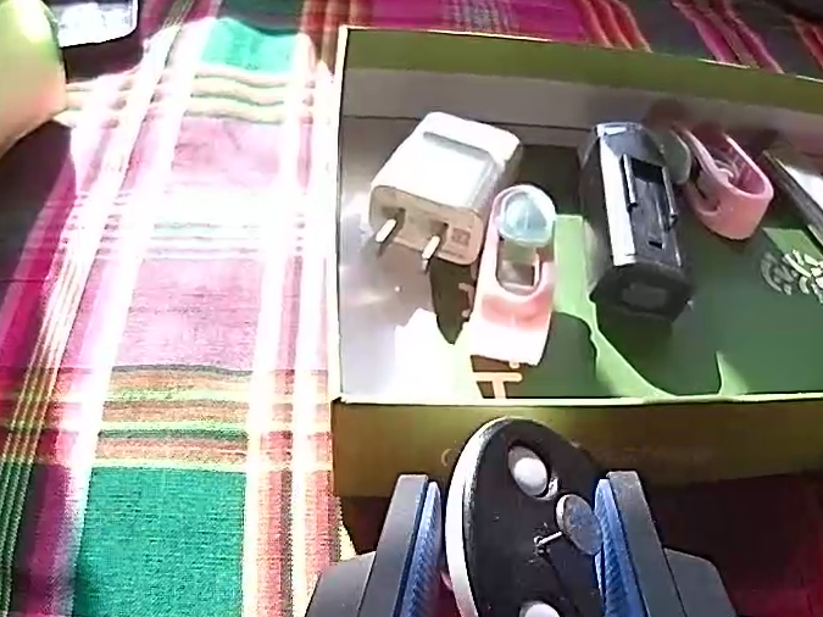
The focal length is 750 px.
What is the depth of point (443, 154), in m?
0.21
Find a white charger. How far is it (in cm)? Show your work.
Position in the image: (435, 185)
Endpoints: (382, 166), (488, 208)
Size in pixels = √((488 − 382)² + (208 − 166)²) = 114 px
Physical size ≈ 3.2 cm
Depth = focal length × physical size / size in pixels = 750 × 3.2 / 114 = 21.1 cm
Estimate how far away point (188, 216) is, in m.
0.20
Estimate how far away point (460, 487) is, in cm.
11.4
